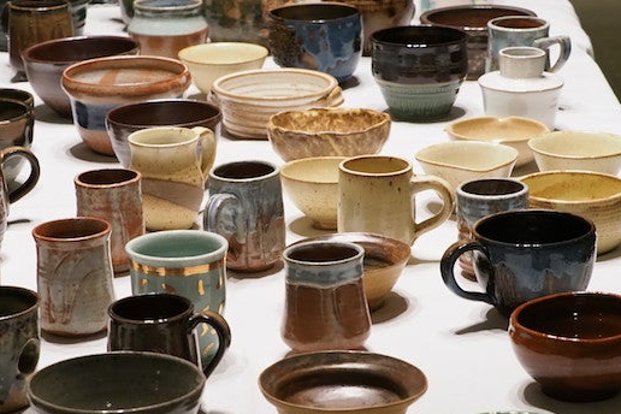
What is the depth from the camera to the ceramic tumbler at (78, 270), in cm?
179.2
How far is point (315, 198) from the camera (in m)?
2.162
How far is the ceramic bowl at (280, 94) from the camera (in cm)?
257.2
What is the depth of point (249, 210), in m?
1.977
